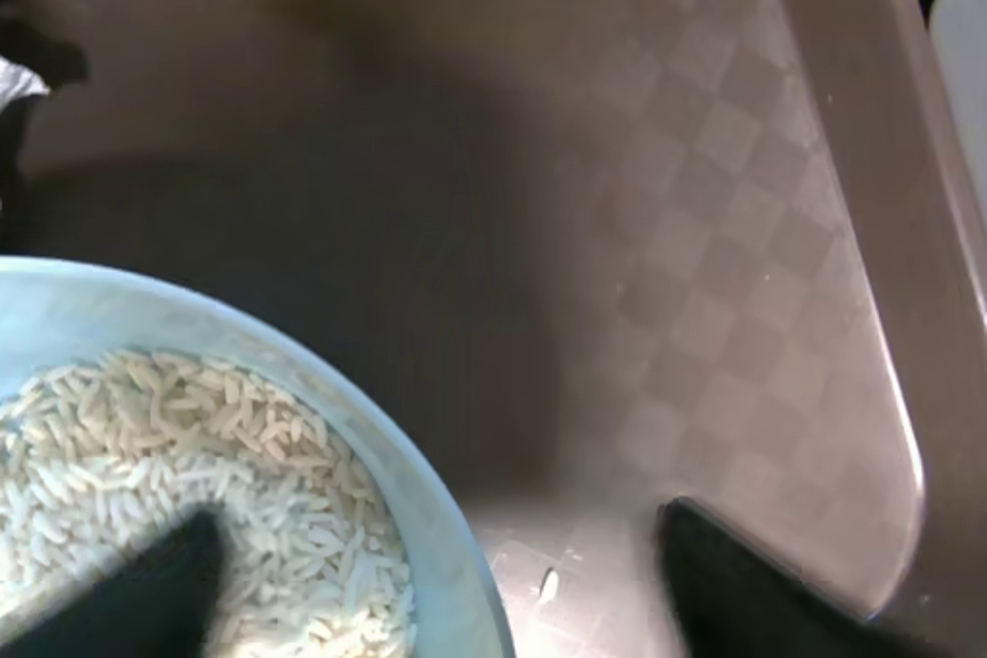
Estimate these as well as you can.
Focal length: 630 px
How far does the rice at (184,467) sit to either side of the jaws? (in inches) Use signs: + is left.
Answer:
1.7
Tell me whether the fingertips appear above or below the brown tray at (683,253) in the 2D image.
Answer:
below
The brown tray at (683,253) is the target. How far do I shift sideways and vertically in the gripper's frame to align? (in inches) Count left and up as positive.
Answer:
-2.0, 1.0
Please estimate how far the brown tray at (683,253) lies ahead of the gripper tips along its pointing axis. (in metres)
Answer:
0.050
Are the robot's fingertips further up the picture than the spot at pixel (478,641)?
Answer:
yes
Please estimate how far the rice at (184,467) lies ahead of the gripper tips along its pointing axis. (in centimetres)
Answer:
1.3
